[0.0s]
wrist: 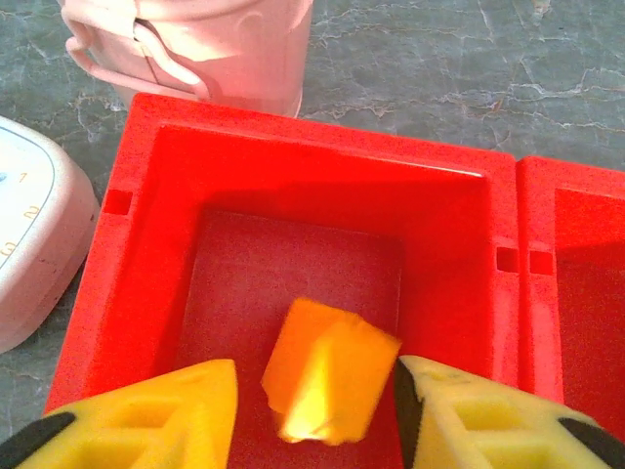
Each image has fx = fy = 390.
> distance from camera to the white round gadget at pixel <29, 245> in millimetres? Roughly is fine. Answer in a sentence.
That's 135 millimetres.
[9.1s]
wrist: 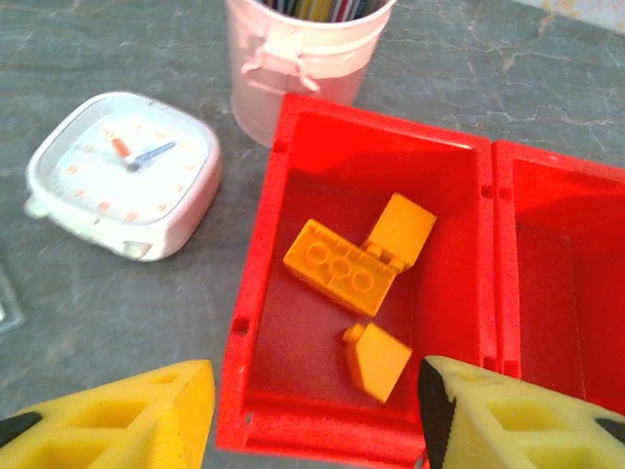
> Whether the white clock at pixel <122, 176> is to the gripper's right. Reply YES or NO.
NO
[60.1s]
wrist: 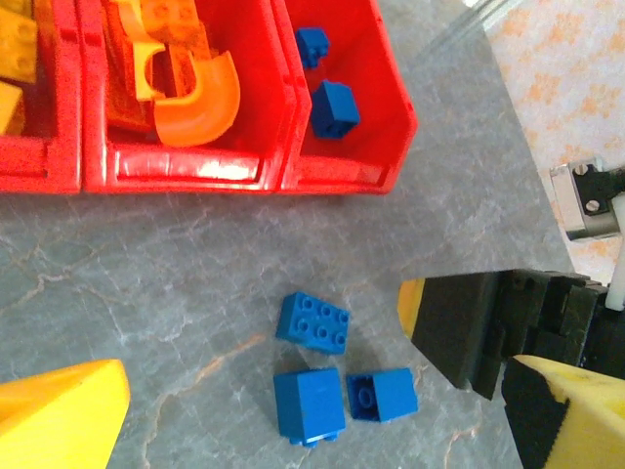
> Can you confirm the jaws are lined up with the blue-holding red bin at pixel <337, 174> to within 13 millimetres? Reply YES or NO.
NO
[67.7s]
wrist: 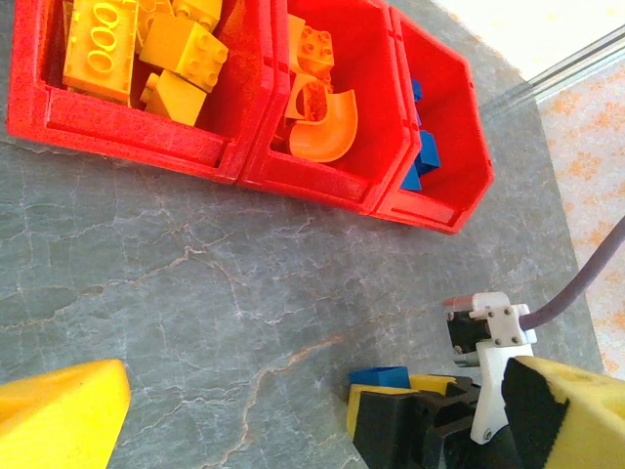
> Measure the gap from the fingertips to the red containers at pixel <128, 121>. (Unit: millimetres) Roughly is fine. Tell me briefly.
Looks like 172 millimetres.
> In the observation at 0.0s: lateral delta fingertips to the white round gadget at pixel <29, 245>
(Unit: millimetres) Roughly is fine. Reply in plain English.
For the white round gadget at pixel <29, 245>: 100 millimetres to the left.
